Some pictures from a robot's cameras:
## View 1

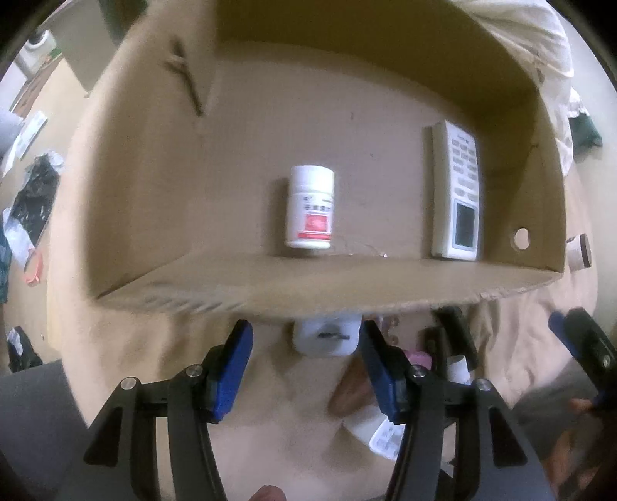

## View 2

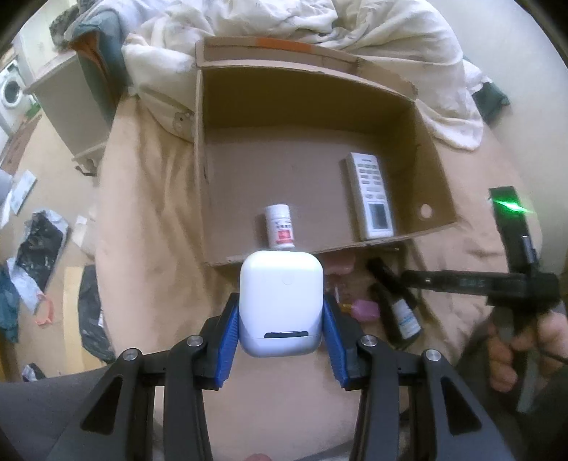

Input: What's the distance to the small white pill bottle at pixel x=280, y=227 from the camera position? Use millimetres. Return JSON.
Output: {"answer_mm": 236}
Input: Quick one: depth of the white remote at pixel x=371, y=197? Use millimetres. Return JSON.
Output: {"answer_mm": 280}
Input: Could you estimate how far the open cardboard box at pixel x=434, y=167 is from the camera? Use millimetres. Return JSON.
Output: {"answer_mm": 241}
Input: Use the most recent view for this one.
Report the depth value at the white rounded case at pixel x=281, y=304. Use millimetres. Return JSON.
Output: {"answer_mm": 100}
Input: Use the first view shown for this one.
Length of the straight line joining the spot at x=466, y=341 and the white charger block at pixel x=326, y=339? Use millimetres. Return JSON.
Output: {"answer_mm": 135}
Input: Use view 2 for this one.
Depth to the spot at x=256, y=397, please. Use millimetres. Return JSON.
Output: {"answer_mm": 182}
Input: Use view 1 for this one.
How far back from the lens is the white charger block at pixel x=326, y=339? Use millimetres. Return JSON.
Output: {"answer_mm": 137}
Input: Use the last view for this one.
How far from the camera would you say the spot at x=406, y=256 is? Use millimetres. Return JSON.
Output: {"answer_mm": 282}
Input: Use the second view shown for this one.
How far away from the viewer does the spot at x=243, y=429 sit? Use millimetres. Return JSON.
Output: {"answer_mm": 163}
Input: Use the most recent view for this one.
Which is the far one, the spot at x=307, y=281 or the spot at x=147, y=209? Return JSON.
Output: {"answer": "spot at x=147, y=209"}
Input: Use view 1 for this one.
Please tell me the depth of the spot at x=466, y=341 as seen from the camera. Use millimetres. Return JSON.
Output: {"answer_mm": 168}
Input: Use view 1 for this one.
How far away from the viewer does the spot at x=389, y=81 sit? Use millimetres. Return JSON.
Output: {"answer_mm": 159}
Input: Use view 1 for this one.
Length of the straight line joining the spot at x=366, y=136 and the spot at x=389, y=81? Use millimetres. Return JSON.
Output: {"answer_mm": 74}
